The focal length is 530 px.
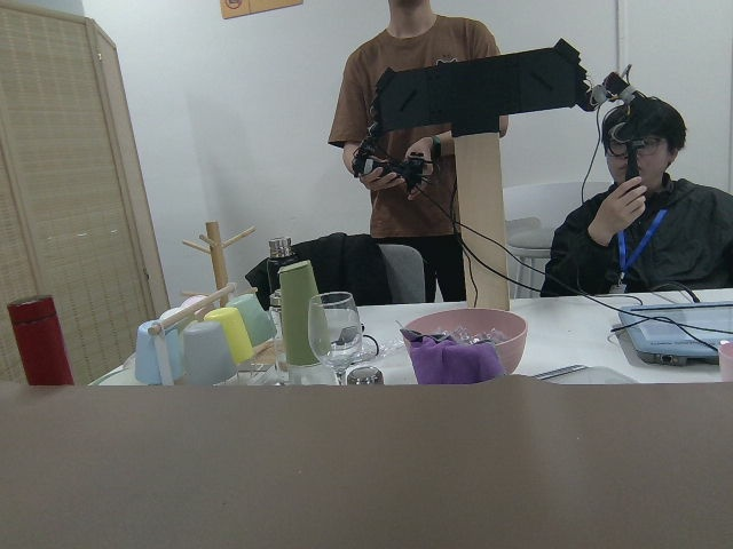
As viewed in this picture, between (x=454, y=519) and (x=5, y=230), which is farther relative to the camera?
(x=5, y=230)

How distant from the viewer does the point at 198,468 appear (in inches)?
20.64

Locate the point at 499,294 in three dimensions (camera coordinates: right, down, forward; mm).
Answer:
(297, 38, 1194)

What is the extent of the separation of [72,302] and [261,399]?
136.5 cm

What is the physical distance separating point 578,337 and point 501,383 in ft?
1.488

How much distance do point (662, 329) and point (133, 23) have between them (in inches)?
107.00

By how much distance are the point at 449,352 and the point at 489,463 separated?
29.0 cm

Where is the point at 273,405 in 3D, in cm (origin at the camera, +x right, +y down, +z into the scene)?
(-11.3, 15.4, 64.1)

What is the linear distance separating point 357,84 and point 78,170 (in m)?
0.968

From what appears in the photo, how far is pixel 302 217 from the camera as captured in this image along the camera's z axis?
2.717 m

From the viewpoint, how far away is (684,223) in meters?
1.379

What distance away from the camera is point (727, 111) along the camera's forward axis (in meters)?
2.184

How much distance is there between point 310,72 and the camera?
8.307 ft

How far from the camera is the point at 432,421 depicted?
0.558 meters

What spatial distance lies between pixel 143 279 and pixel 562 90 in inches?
63.33

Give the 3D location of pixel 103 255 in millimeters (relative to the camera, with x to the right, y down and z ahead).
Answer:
(-920, -77, 1859)

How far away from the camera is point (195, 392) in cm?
70.8

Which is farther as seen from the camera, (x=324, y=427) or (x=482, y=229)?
(x=482, y=229)

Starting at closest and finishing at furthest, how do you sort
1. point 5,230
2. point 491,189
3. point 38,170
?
point 491,189
point 5,230
point 38,170

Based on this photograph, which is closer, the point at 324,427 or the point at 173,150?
the point at 324,427

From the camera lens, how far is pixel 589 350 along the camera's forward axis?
0.940 m

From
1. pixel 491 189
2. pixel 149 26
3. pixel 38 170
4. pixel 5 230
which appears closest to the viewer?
pixel 491 189

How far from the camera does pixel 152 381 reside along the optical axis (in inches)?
32.37
